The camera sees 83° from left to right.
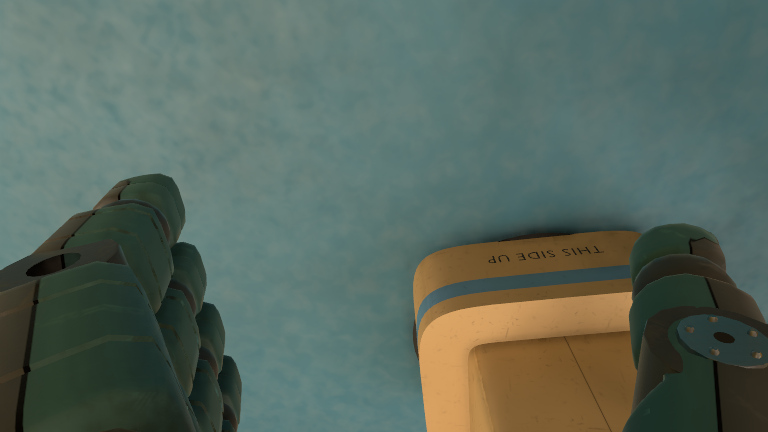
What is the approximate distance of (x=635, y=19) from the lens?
0.67m

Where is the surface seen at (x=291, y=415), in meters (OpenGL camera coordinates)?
(-0.248, -0.535, -1.160)

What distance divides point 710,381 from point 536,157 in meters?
0.74

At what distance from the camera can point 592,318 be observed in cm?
72.2

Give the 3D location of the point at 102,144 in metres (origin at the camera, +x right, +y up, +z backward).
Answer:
(-0.505, 0.128, -0.776)

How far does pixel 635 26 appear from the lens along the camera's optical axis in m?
0.68

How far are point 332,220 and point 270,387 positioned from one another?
0.53 metres

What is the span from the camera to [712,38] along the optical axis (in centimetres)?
68.8

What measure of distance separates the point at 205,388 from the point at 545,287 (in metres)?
0.68

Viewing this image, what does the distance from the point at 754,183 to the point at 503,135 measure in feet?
1.62

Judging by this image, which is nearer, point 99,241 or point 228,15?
point 99,241

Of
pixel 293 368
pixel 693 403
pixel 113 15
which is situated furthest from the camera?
pixel 293 368

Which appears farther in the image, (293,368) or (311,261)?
(293,368)

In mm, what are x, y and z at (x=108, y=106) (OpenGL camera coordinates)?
(-472, 188, -741)

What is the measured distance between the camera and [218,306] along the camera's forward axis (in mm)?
967

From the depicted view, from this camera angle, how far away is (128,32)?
0.68 meters

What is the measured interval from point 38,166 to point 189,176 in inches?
10.80

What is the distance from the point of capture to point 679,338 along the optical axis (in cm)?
10.2

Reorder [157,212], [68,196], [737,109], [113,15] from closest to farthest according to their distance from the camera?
[157,212] < [113,15] < [737,109] < [68,196]

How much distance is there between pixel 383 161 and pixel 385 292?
1.013ft

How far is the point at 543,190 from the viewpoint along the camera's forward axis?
0.82 metres

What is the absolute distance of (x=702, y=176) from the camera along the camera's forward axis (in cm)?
80.8

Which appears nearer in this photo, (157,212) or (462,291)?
(157,212)
